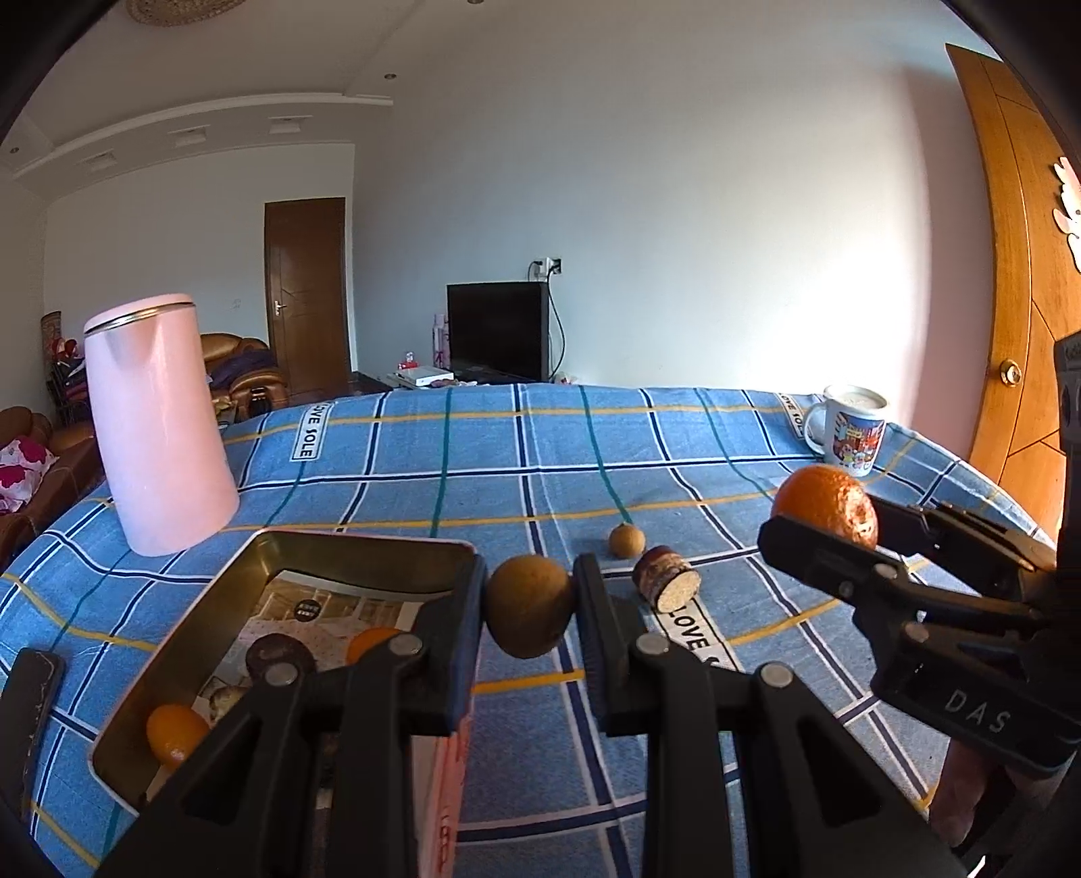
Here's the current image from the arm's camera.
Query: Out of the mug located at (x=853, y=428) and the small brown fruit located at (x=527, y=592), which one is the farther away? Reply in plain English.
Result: Between the mug located at (x=853, y=428) and the small brown fruit located at (x=527, y=592), the greater distance from the camera belongs to the mug.
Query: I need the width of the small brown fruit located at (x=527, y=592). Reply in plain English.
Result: The width of the small brown fruit located at (x=527, y=592) is 0.9 inches.
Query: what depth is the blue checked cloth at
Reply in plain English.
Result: From the viewpoint of this photo, the blue checked cloth is 15.8 inches away.
